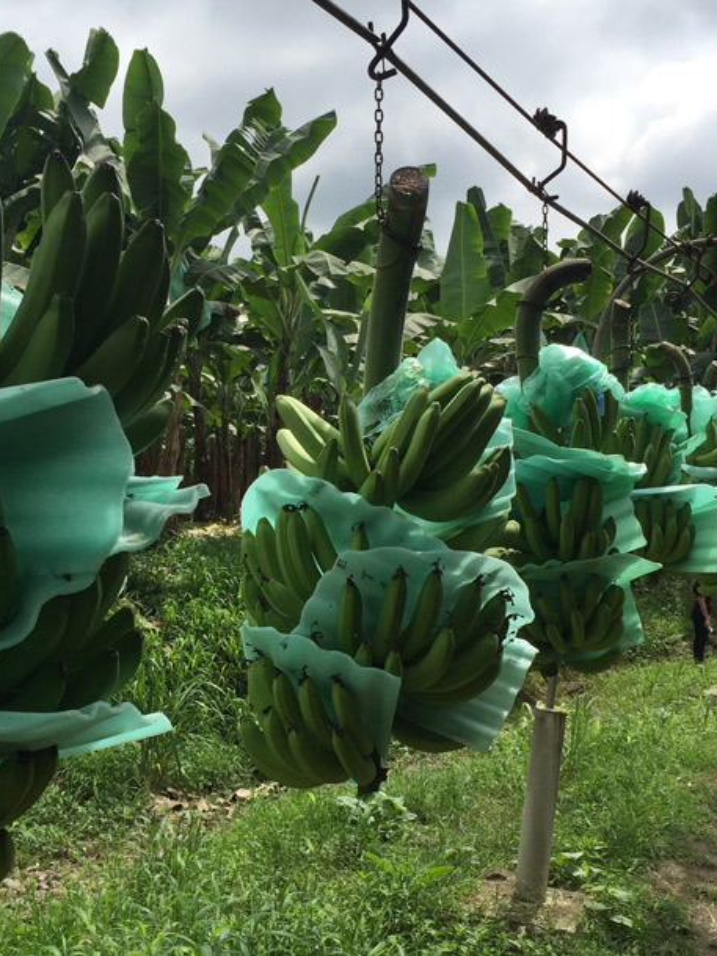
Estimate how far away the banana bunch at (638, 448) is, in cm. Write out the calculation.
Endpoints: (642, 417), (642, 488)
Actual span ≈ 27.9 cm
Apparent span = 488 − 417 = 71 px
Focal length ≈ 930 px
Distance = focal length × actual span / apparent span = 930 × 27.9 / 71 = 365.5 cm
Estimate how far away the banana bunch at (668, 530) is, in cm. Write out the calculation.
Endpoints: (664, 494), (665, 566)
Actual span ≈ 30.6 cm
Apparent span = √((665 − 664)² + (566 − 494)²) = 72 px
Distance = focal length × actual span / apparent span = 930 × 30.6 / 72 = 395.2 cm
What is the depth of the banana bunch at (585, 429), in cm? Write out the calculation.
Endpoints: (529, 406), (636, 429)
Actual span ≈ 37.2 cm
Apparent span = √((636 − 529)² + (429 − 406)²) = 109 px
Distance = focal length × actual span / apparent span = 930 × 37.2 / 109 = 317.4 cm
